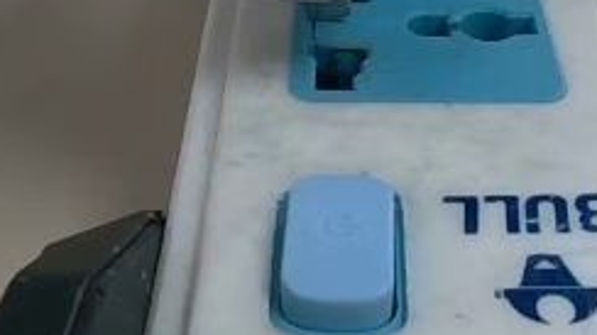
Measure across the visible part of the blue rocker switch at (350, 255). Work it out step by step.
Physical size ≈ 1.1 cm
Edge pixels: (275, 255), (400, 255)
Size in the image = 400 - 275 = 125 px
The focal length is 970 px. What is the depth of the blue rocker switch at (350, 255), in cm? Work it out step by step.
Depth = focal length * physical size / size in the image = 970 * 1.1 / 125 = 8.5 cm
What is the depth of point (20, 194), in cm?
13.8
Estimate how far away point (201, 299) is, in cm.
8.9
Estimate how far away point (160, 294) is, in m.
0.091
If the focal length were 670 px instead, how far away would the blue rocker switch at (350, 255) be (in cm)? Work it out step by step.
Depth = focal length * physical size / size in the image = 670 * 1.1 / 125 = 5.9 cm
